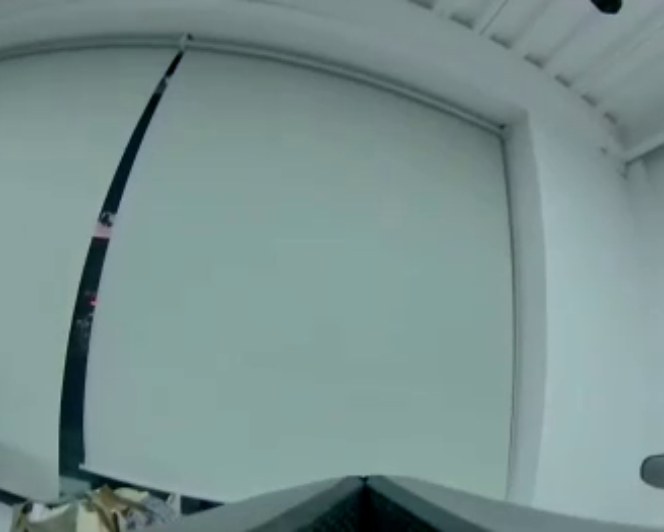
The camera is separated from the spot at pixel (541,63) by 1.4 m.
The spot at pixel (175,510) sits 0.8 m from the camera.
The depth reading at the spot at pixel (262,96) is 1.3 m.
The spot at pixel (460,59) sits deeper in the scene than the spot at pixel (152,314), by 0.3 m.
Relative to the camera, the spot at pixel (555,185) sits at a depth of 1.3 m.
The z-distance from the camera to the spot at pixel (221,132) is 1.2 m.
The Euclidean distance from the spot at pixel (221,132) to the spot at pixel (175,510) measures 1.5 m.
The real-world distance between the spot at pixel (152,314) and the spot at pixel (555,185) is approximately 1.9 m.
